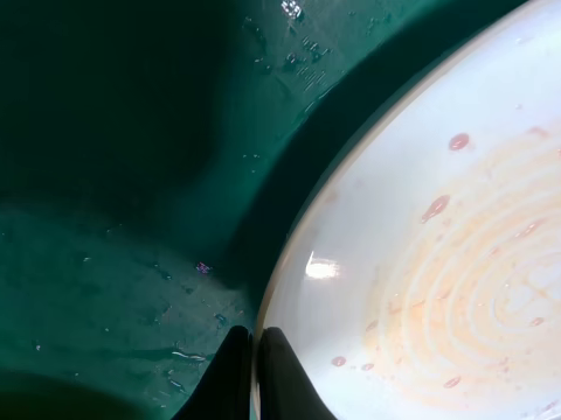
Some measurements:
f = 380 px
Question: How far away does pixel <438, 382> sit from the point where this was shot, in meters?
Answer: Approximately 0.136 meters

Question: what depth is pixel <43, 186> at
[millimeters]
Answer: Approximately 85 millimeters

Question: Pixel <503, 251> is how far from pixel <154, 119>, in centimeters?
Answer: Approximately 10.5 centimeters

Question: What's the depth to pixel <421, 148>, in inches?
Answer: Approximately 3.8 inches

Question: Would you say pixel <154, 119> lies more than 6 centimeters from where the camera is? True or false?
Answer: True

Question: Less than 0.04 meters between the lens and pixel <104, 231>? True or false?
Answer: False

